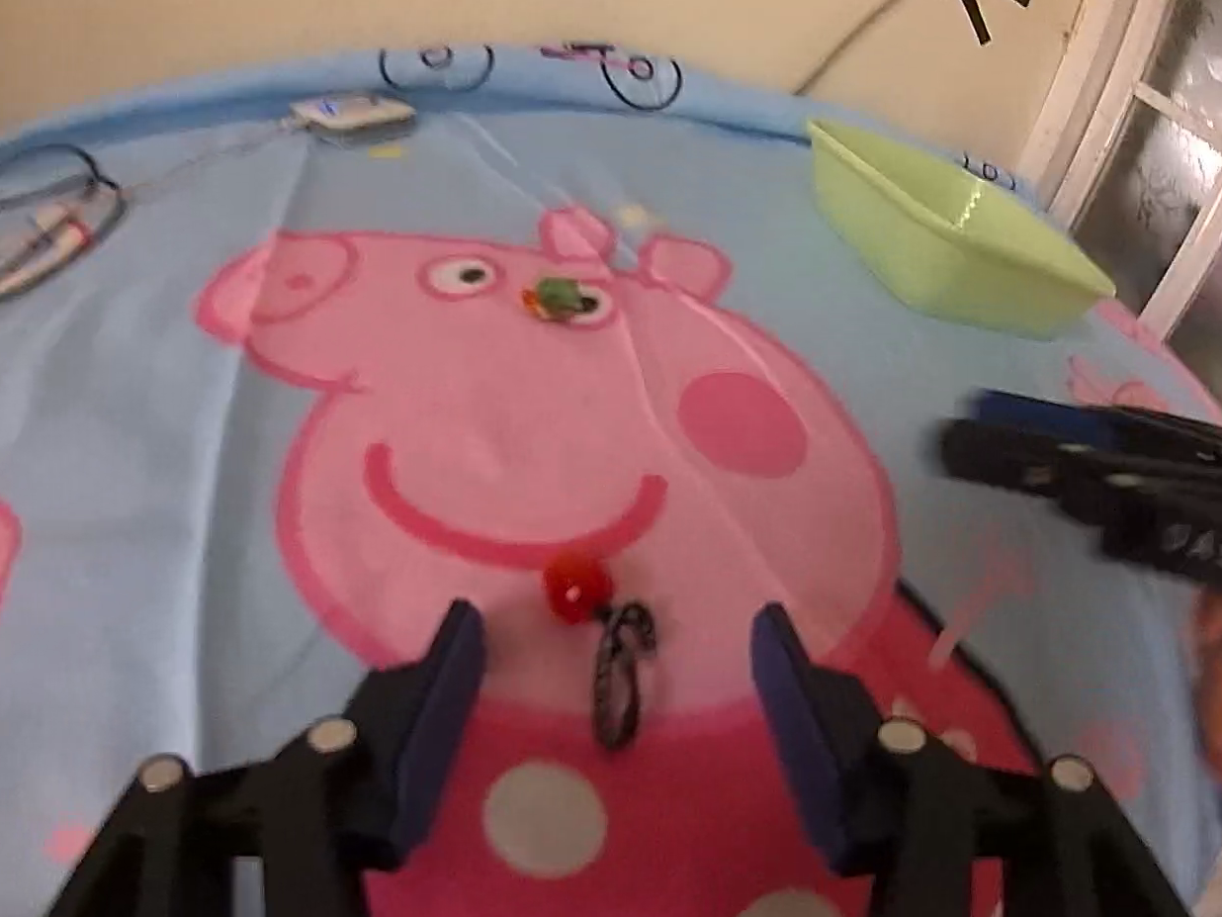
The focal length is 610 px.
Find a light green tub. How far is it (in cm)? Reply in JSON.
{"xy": [953, 245], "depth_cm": 22.9}
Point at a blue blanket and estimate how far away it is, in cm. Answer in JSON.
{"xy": [140, 403], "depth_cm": 14.3}
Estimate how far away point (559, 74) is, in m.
0.368
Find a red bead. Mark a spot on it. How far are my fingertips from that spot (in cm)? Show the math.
Where the fingertips would meet: pixel (612, 637), depth ~ 13.1 cm
Red bead: pixel (573, 590), depth ~ 12.7 cm
Forward = object depth - fingertip depth = 12.7 - 13.1 = -0.4 cm
Right of the fingertips ~ -0.8 cm
Down from the fingertips ~ -1.1 cm
Distance = sqrt(forward**2 + right**2 + down**2) = sqrt((-0.4)**2 + (-0.8)**2 + (-1.1)**2) = 1.4 cm
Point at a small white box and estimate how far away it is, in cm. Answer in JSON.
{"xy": [354, 116], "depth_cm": 30.5}
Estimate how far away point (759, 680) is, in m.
0.115
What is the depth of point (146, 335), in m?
0.162
